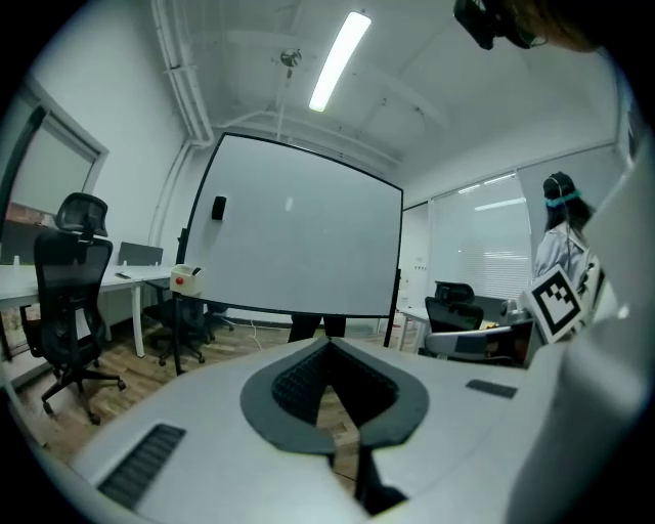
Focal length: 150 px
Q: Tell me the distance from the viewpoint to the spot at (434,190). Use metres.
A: 2.070m
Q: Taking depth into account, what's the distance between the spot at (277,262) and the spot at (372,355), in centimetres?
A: 69.8cm
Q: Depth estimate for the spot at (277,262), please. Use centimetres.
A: 71.9cm
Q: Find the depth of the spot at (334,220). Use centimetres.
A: 81.6cm
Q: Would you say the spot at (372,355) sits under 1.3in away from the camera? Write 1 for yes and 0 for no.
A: 0
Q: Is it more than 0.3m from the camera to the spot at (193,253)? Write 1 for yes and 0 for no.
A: 1
